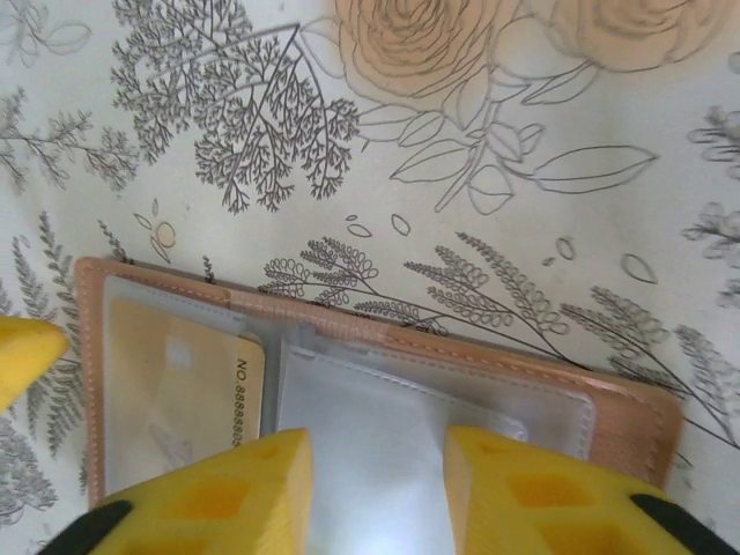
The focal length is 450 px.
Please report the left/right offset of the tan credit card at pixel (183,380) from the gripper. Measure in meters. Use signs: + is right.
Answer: -0.056
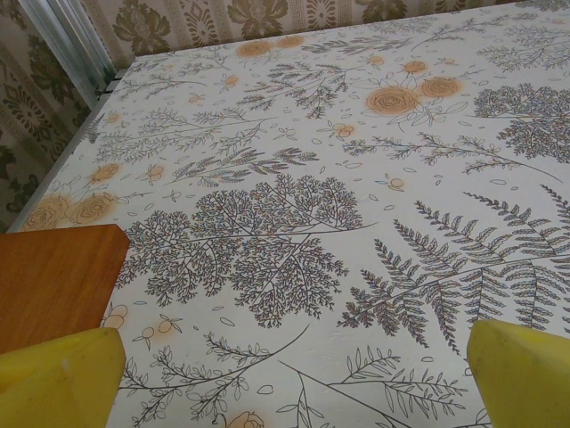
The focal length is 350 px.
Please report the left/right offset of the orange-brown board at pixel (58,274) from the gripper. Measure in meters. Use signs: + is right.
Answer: -0.133
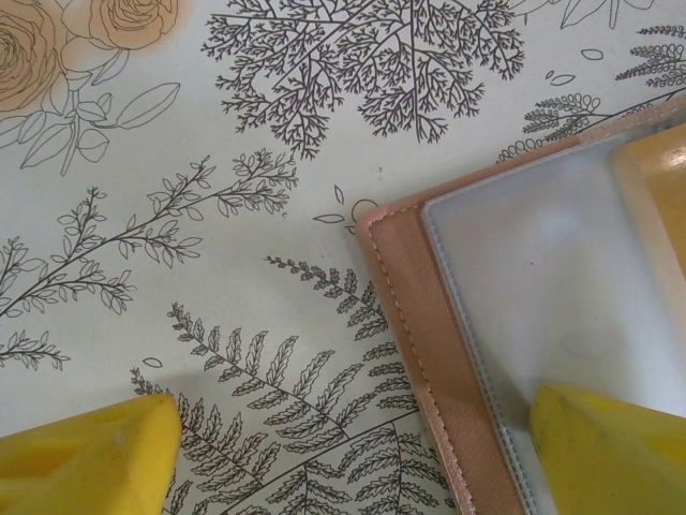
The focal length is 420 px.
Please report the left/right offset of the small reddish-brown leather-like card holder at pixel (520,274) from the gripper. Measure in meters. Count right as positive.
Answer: 0.039
